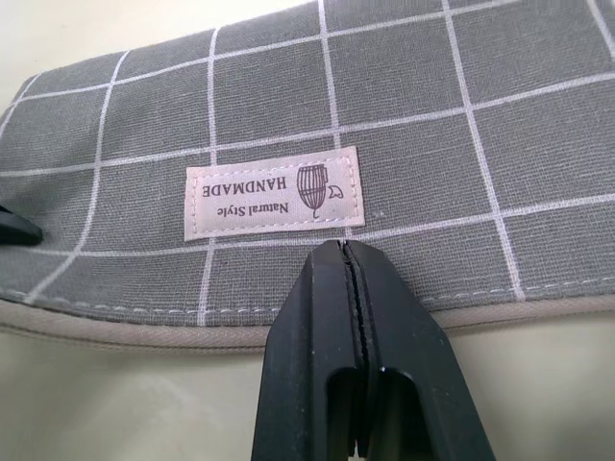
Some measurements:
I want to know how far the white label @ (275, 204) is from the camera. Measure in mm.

Roughly 109 mm

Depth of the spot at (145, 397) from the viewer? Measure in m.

Roughly 0.109 m

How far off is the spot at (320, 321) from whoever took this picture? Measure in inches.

Roughly 2.5 in

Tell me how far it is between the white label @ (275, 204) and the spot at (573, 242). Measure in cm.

Roughly 7.4 cm

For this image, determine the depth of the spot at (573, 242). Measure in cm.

Roughly 8.6 cm

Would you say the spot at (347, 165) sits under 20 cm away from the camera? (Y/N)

Y

